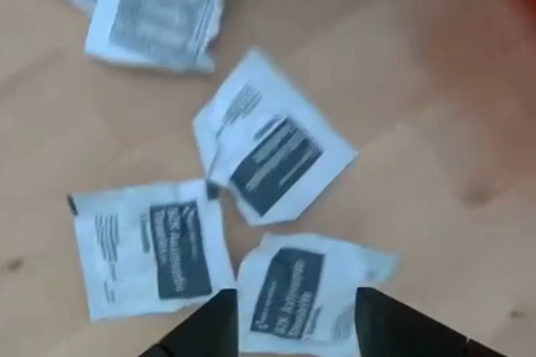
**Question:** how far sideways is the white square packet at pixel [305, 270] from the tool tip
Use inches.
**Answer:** 0.3 inches to the right

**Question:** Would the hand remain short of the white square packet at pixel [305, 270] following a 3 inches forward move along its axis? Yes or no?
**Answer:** no

